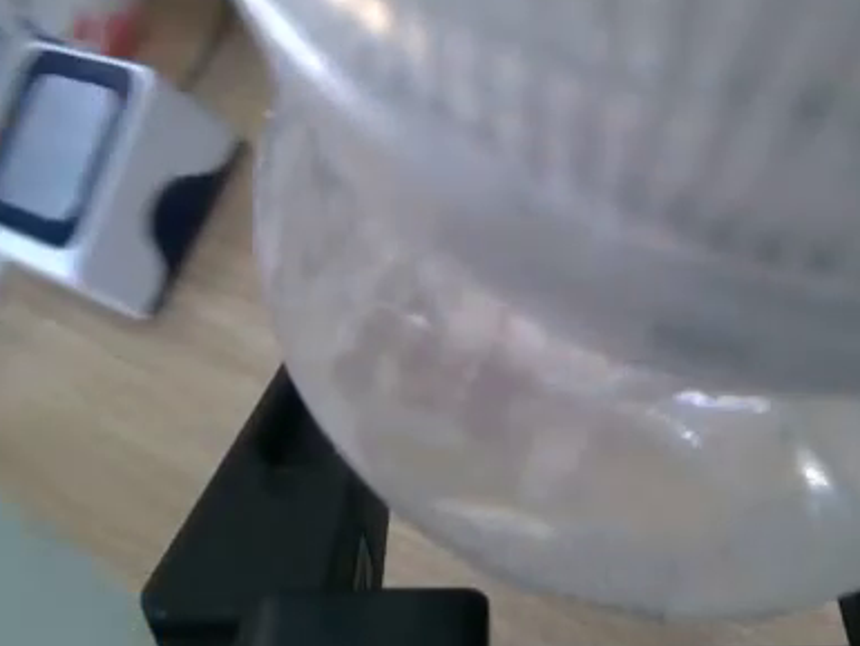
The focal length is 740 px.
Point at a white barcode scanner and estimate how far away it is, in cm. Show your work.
Position in the image: (97, 191)
Opposite edges: (49, 279), (149, 69)
Size in pixels = √((149 - 49)² + (279 - 69)²) = 233 px
Actual size ≈ 10.5 cm
Distance = focal length × actual size / size in pixels = 740 × 10.5 / 233 = 33.3 cm
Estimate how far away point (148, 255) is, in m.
0.35
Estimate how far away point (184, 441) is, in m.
0.35
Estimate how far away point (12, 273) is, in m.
0.41
